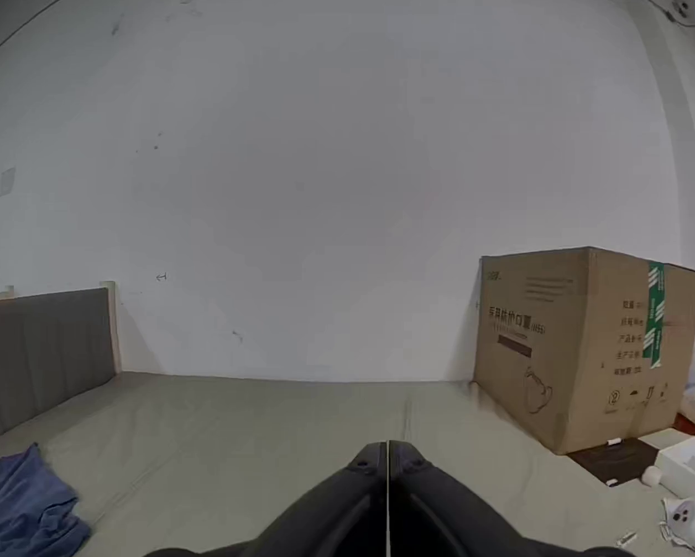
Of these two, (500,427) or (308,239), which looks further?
(308,239)

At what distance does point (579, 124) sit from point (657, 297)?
1029 millimetres

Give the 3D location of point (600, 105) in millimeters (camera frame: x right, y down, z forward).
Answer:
(1235, -946, 1102)

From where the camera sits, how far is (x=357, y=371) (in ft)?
3.730

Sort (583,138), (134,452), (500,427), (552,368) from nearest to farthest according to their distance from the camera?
1. (134,452)
2. (552,368)
3. (500,427)
4. (583,138)

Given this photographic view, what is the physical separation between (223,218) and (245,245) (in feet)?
0.445

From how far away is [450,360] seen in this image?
1141mm

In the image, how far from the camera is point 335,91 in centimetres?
112.6

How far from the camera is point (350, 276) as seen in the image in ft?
3.731

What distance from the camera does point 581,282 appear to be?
55.9 cm

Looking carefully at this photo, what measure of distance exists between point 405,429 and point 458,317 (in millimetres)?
548

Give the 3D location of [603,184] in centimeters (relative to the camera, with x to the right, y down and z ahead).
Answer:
(118.9, -49.4, 112.4)

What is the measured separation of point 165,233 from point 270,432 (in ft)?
2.888

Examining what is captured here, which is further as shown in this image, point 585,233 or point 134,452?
point 585,233

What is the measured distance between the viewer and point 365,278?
113.7 centimetres

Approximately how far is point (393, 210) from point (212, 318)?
790mm

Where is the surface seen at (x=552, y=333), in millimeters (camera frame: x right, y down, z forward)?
(505, 126, 655)

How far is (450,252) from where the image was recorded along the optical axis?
1139mm

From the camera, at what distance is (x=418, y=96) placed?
3.686 feet

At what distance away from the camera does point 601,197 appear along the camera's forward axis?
1.126m

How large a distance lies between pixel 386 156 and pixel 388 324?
0.630m

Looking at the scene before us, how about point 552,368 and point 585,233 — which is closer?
point 552,368

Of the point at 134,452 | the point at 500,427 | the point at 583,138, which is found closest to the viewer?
the point at 134,452
